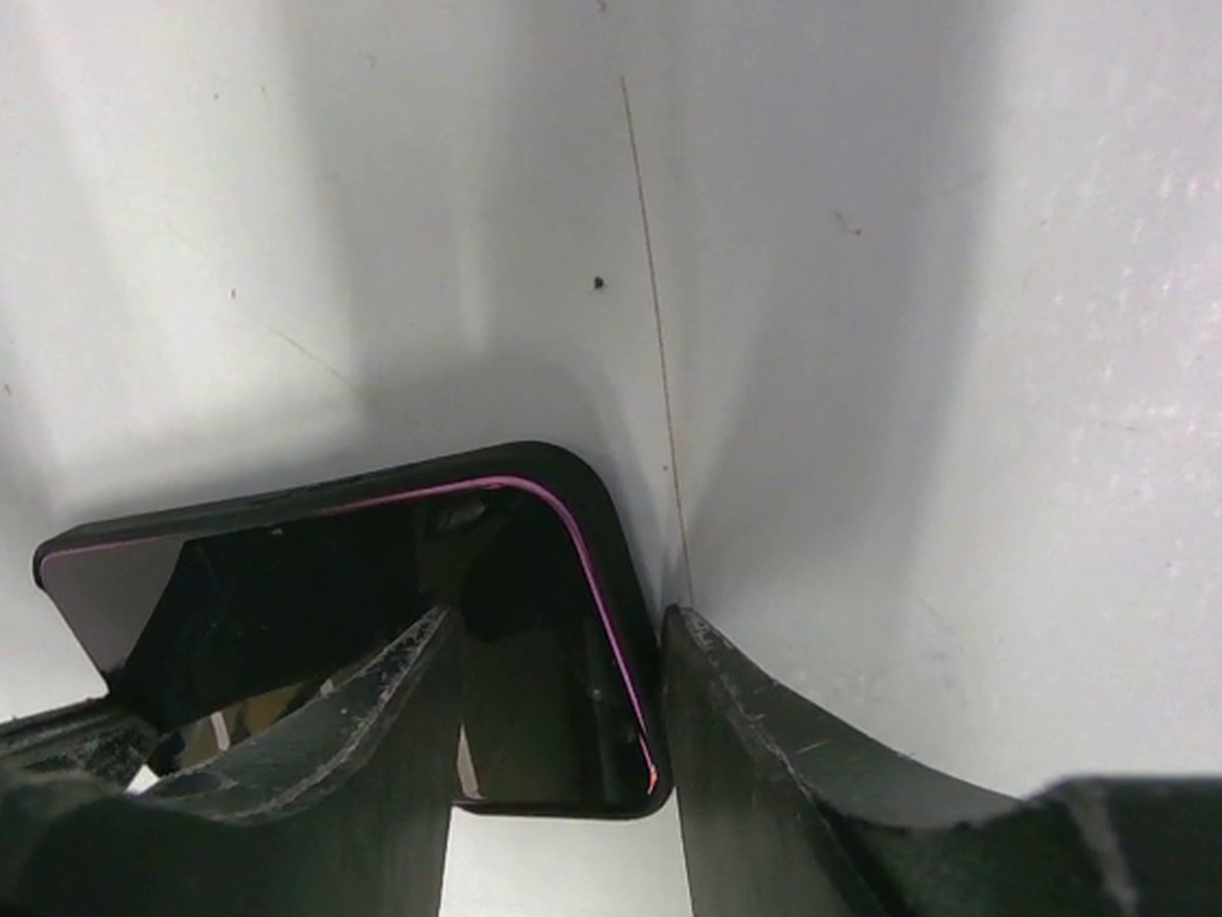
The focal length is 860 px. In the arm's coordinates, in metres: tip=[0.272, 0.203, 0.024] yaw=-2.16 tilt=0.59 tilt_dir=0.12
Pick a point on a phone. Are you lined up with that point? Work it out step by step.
Phone: pixel (221, 616)
Where the gripper would land: (564, 623)
Error right in the image ≈ -0.083 m
Error up in the image ≈ -0.017 m
Image right, in the arm's axes = (cos(yaw), sin(yaw)) = (cos(-2.16), sin(-2.16)) = (-0.556, -0.831)
Image up, in the arm's axes = (-sin(yaw), cos(yaw)) = (0.831, -0.556)
Move = error right × image right + error up × image up = -0.083 × (-0.556, -0.831) + (-0.017) × (0.831, -0.556) = (0.032, 0.078) m
Goal = tip + move = (0.272, 0.203) + (0.032, 0.078) = (0.304, 0.281) m
Length of the move = √(0.032² + 0.078²) = 0.084 m
Lined up (within 0.02 m)? 0.084 ≥ 0.02, so no
